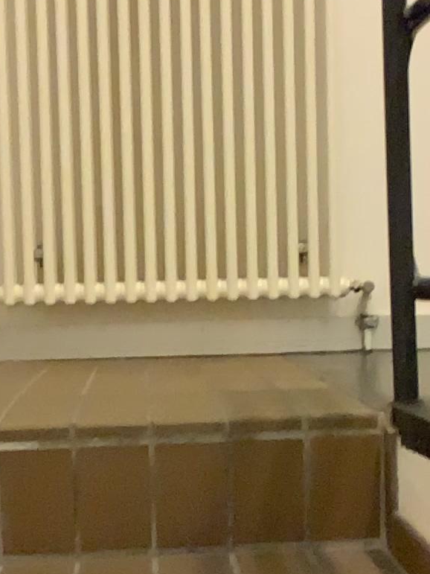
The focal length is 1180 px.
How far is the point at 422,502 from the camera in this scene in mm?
1488

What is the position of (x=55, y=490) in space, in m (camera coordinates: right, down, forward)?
(-0.21, 0.27, 1.59)

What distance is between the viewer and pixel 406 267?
1.61m

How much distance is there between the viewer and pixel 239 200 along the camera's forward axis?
2.72 meters

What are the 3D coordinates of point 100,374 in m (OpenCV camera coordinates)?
(-0.20, 0.15, 2.02)

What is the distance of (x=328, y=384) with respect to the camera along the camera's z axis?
1.95m

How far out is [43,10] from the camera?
2691mm

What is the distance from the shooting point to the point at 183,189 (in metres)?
2.71

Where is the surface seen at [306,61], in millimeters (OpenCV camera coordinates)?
(207, -512, 2696)

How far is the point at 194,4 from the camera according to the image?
2.67 meters

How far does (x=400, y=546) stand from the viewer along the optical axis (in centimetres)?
155

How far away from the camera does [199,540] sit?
5.25 feet
